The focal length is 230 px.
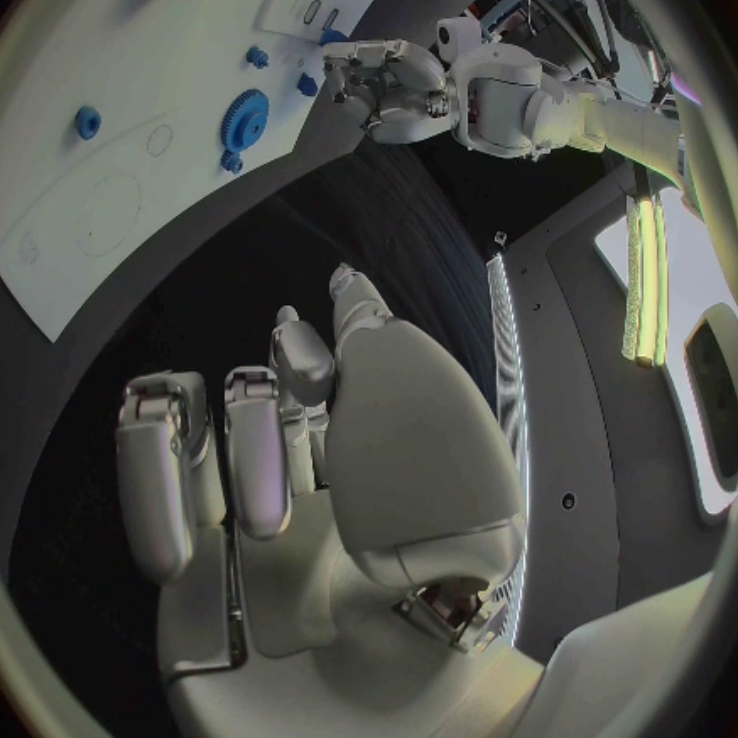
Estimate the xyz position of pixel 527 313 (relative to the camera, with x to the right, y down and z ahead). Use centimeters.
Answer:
(140.4, -37.2, 172.6)

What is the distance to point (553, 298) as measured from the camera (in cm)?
156.5

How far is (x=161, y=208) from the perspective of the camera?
0.136 metres

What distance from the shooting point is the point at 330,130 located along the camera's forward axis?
371mm

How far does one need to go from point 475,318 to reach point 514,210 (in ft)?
5.570

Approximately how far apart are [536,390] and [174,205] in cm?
177.8

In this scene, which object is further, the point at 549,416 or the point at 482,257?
the point at 482,257

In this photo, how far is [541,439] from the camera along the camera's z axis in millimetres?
1124

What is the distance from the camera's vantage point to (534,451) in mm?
1119

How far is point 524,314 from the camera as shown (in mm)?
1747

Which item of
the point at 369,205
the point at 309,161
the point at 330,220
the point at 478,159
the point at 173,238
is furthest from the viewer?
the point at 478,159

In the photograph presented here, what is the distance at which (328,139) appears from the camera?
398mm

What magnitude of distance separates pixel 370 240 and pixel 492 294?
1.838 meters

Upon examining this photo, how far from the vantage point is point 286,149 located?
0.280m

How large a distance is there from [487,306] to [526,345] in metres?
0.660

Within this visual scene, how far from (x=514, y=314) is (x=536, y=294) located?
26.8 centimetres

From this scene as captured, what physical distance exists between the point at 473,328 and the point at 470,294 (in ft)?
1.124

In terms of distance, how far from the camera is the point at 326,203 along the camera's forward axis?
895 millimetres

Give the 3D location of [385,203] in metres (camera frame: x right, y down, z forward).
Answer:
(0.121, -0.842, 1.305)

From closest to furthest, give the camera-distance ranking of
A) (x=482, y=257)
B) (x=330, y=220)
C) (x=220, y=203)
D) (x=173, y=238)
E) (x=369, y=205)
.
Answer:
(x=173, y=238) → (x=220, y=203) → (x=330, y=220) → (x=369, y=205) → (x=482, y=257)

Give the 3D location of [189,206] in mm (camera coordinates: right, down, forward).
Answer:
(-204, -149, 184)

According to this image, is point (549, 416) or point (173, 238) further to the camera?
point (549, 416)

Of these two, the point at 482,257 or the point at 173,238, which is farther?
the point at 482,257
